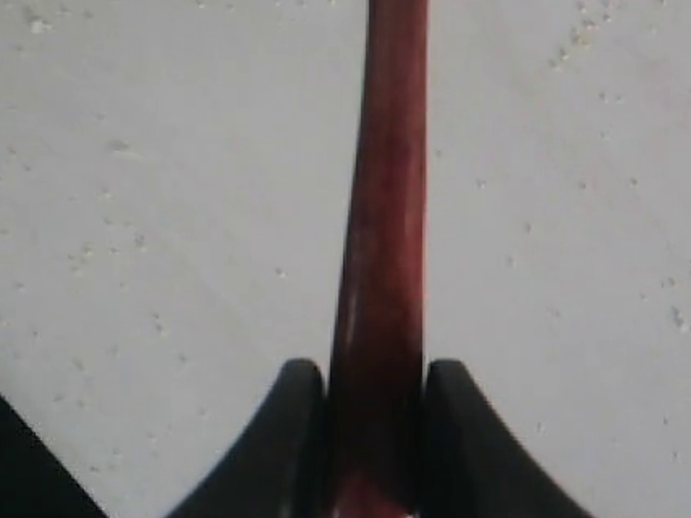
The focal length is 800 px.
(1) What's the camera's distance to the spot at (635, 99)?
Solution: About 24.4 centimeters.
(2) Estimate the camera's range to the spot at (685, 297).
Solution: About 26.4 centimeters.
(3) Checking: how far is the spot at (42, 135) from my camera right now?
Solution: About 26.6 centimeters.
